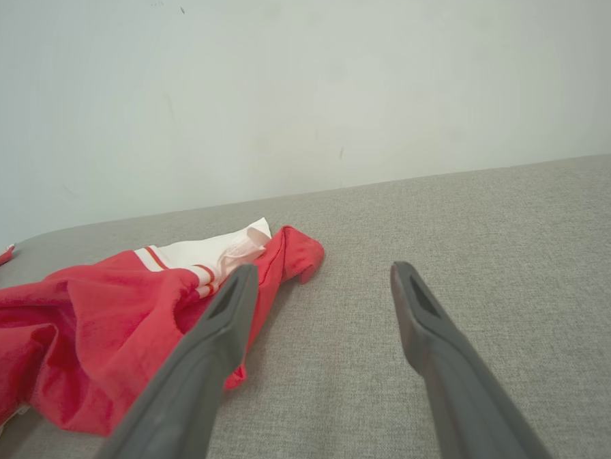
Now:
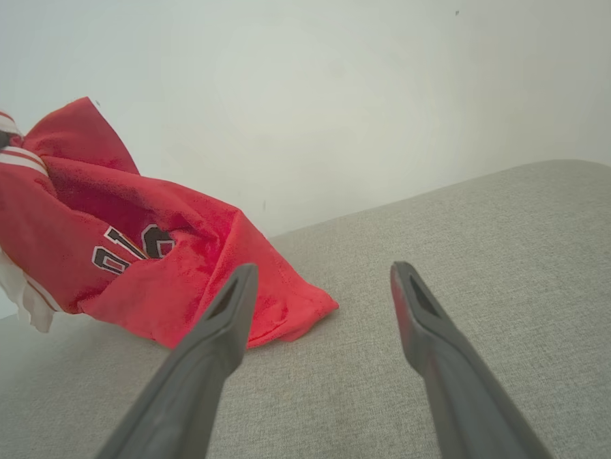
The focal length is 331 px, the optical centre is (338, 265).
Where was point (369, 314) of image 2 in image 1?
[498, 297]
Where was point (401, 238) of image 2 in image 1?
[530, 209]
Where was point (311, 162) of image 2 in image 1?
[406, 107]
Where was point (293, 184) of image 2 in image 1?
[380, 130]
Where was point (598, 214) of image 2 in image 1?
out of view
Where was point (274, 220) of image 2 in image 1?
[351, 169]
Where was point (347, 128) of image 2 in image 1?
[458, 70]
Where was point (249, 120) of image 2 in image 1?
[345, 47]
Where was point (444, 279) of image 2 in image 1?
[601, 270]
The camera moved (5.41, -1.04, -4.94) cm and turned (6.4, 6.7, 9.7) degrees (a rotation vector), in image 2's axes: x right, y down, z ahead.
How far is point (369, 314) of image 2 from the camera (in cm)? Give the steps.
Same point in image 1: (498, 297)
Lens distortion: small
With the camera's turn undone = (498, 297) rotated by (-6.4, -6.7, -9.7) degrees = (460, 309)
Disparity in x = 460 - 369 = 91 px
Pixels from centre = 460 - 338 = 122 px
Depth = (focal length × move right - pixels from centre × move ahead) / disparity = (331 × 5.41 - 122 × (-4.94)) / 91 = (1790.71 - (-602.68)) / 91 = 2393.39 / 91 = 26.3 cm
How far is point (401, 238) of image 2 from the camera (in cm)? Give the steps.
Same point in image 1: (530, 209)
Lens distortion: small
With the camera's turn undone = (530, 209) rotated by (-6.4, -6.7, -9.7) degrees = (471, 222)
Disparity in x = 471 - 401 = 70 px
Pixels from centre = 471 - 338 = 133 px
Depth = (focal length × move right - pixels from centre × move ahead) / disparity = (331 × 5.41 - 133 × (-4.94)) / 70 = (1790.71 - (-657.02)) / 70 = 2447.73 / 70 = 35.0 cm
